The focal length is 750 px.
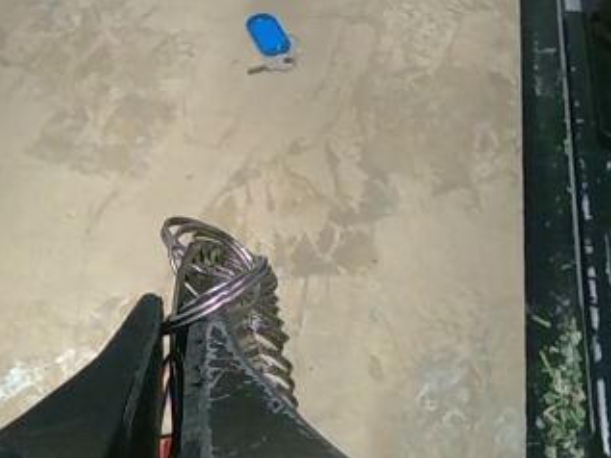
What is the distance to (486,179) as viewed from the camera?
1.448 ft

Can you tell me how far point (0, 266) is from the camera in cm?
40.3

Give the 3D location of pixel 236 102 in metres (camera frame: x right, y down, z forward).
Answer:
(-0.046, -0.082, 0.482)

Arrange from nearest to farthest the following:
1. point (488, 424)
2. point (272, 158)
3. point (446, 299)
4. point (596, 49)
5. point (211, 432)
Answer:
point (211, 432), point (488, 424), point (446, 299), point (272, 158), point (596, 49)

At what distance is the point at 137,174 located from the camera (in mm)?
444

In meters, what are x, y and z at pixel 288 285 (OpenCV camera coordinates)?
(-0.010, 0.029, 0.395)

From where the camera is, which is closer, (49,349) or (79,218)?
(49,349)

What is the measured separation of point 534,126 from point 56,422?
0.431m

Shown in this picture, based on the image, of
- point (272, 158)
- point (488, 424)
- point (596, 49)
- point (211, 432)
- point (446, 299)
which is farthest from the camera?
point (596, 49)

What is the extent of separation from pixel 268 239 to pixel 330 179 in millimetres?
56

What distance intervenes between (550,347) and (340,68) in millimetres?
224

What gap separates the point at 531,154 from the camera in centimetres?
45.7

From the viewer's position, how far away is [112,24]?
21.12 inches

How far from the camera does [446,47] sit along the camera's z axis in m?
0.514

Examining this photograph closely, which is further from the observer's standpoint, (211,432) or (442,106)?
(442,106)

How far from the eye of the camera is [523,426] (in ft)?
1.154

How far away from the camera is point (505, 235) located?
41.6cm

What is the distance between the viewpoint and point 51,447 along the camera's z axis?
75 mm

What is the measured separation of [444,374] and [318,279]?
3.09 inches

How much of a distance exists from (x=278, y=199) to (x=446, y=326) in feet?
0.386

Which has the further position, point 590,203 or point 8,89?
point 8,89

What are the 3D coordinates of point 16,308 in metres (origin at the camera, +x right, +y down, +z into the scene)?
(-0.154, 0.043, 0.387)
